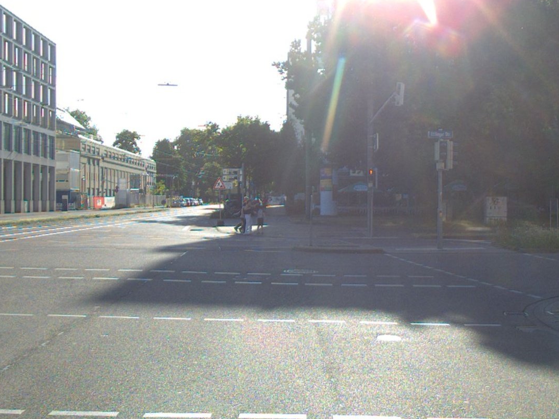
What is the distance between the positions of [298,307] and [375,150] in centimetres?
2970

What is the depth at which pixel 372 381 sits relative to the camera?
749cm

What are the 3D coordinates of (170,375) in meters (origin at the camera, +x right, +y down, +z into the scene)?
(-0.99, 1.43, 7.69)

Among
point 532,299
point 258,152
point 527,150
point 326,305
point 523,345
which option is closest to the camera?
point 523,345

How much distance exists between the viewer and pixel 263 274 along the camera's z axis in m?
17.9

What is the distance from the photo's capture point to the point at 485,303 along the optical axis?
44.6 feet

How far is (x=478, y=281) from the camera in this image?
17.1 m

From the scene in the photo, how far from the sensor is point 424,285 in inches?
639

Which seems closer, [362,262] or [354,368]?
[354,368]

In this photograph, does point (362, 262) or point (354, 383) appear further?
point (362, 262)

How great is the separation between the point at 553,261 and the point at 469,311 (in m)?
9.52

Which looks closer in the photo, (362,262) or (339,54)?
(362,262)

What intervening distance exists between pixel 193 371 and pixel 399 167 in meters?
40.1

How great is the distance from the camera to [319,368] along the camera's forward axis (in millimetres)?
8154

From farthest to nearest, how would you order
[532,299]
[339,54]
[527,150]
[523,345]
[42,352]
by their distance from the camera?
[339,54] → [527,150] → [532,299] → [523,345] → [42,352]

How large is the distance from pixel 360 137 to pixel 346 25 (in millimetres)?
7146

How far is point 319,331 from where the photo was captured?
10.5m

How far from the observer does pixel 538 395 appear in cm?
706

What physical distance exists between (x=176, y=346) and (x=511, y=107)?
3580 cm

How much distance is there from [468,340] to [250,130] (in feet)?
219

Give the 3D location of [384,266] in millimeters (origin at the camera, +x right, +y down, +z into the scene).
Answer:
(2542, 1301, 20273)

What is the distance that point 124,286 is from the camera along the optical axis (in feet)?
49.8

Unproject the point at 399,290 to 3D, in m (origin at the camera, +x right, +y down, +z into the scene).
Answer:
(2.18, 1.40, 15.28)
